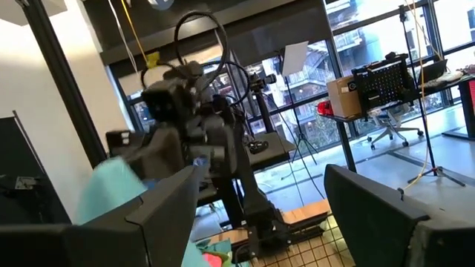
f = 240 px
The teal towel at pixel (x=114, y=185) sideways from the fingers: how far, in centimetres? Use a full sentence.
Measured left/right from the fingertips, the teal towel at pixel (x=114, y=185) sits 12.3 centimetres to the left.
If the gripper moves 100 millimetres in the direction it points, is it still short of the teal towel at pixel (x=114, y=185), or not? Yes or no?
No
